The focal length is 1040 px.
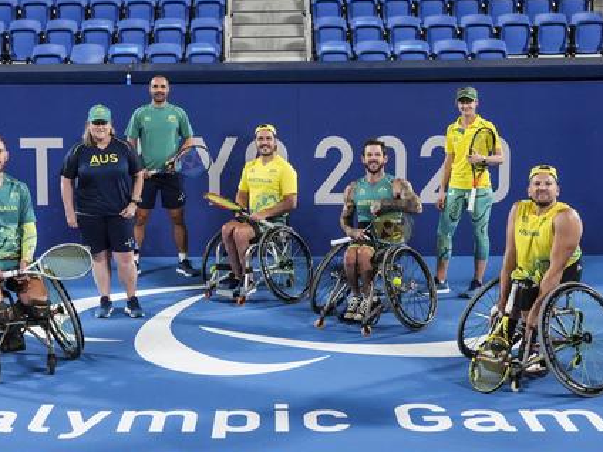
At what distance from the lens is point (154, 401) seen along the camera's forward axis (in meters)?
6.19

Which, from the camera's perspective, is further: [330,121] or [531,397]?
[330,121]

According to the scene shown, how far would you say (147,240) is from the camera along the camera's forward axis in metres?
11.4

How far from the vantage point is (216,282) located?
937cm

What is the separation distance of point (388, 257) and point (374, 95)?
387 cm

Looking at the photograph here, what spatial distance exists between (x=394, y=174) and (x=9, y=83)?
428cm

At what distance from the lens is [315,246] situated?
11491 mm

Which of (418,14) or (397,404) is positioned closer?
(397,404)

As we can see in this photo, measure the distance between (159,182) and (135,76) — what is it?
1.46 meters

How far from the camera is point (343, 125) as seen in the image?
1135 centimetres

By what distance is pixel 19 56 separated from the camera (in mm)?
14197

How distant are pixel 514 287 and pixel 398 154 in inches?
201

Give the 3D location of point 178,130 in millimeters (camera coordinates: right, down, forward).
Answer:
(-1222, -954, 10324)

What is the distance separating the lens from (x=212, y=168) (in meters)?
11.3

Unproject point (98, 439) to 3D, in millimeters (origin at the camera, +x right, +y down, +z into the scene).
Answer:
(-1063, 1123, 5430)

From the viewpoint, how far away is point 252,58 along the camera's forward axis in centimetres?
1512

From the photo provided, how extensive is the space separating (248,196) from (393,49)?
5.54 m

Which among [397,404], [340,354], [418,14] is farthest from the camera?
[418,14]

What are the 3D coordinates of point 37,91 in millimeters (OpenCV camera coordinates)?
(-2838, -1446, 11145)

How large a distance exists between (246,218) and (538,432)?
4.05m

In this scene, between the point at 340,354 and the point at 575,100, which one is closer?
the point at 340,354

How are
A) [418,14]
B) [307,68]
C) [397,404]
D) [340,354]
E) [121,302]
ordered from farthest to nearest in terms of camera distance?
[418,14] > [307,68] > [121,302] > [340,354] > [397,404]

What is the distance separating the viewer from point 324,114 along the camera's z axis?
446 inches
